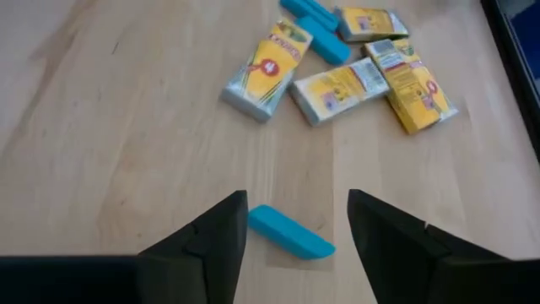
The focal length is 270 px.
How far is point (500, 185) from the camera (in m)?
0.297
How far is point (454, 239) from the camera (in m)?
0.065
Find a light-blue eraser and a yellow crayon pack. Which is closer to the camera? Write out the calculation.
Light-blue eraser: pixel (285, 232), depth ≈ 15.9 cm
Yellow crayon pack: pixel (254, 89), depth ≈ 19.4 cm
Compare the depths: 15.9 < 19.4
Closer to the camera: light-blue eraser
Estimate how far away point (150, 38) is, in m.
0.193
